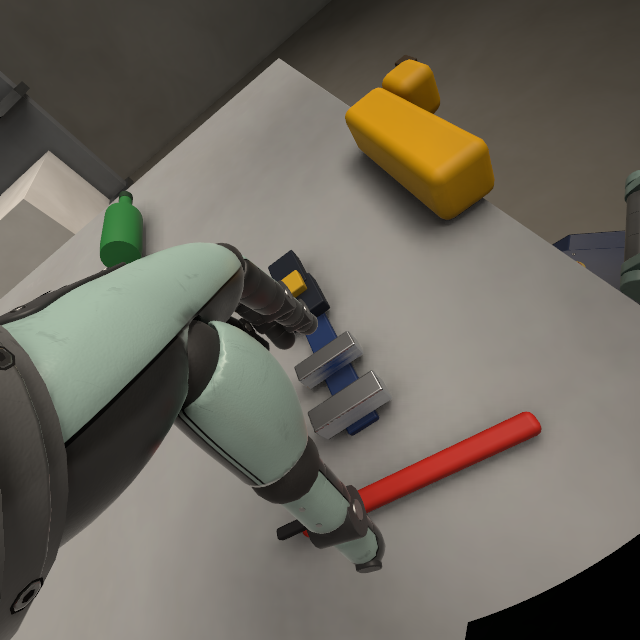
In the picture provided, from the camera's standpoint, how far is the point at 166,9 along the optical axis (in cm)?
345.4

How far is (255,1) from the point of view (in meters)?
3.623

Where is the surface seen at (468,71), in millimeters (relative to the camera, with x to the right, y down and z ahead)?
(786, -1316, 1957)

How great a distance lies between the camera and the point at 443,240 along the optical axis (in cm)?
35.6

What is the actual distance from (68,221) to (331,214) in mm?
2412

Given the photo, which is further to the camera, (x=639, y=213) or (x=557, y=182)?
(x=557, y=182)

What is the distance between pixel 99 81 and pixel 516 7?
3679mm

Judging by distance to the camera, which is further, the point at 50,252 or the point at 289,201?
the point at 50,252

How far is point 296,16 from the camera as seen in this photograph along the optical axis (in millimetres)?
3805

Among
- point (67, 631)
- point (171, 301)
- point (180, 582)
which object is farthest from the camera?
point (67, 631)

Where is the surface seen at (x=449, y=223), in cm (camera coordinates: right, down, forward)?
(12.7, -9.5, 36.3)

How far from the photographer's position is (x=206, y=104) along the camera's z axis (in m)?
4.056

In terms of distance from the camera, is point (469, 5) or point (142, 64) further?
point (142, 64)

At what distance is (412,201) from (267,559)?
365 mm

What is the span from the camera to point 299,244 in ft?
1.543

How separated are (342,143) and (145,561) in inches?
21.98

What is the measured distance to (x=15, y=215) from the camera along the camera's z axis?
81.47 inches

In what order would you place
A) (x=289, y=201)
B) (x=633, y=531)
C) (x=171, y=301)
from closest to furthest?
1. (x=171, y=301)
2. (x=633, y=531)
3. (x=289, y=201)

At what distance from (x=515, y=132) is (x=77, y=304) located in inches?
74.77

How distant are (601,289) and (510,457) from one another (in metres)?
0.136

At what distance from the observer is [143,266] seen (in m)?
0.093

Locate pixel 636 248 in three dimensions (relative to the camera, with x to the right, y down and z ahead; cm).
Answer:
(55.0, -12.4, 64.2)

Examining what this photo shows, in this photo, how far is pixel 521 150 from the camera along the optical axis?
149.4 cm
